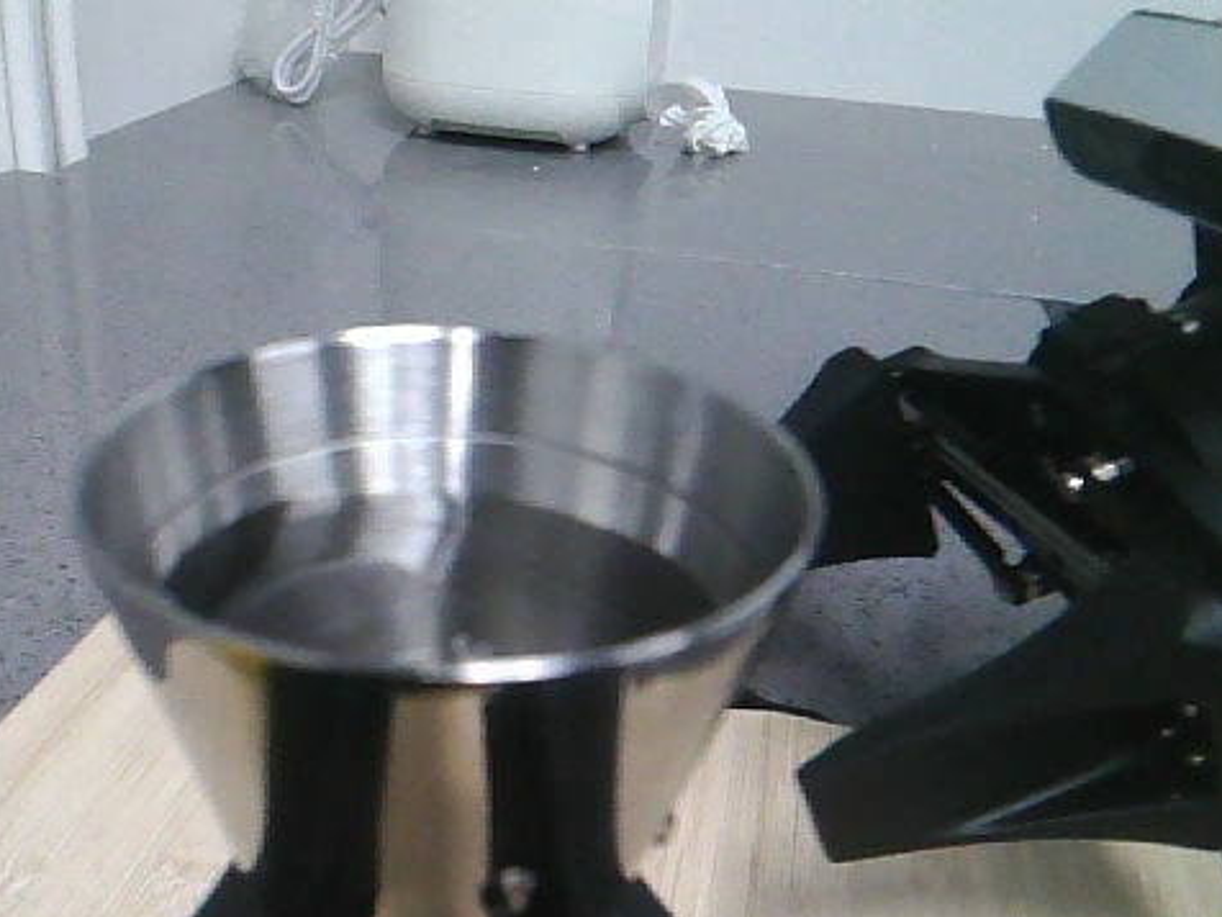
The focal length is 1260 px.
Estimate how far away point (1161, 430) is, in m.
0.24
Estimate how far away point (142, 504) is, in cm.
8.7
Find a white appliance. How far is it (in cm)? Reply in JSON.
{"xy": [542, 70], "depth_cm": 92.2}
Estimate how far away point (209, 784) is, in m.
0.08
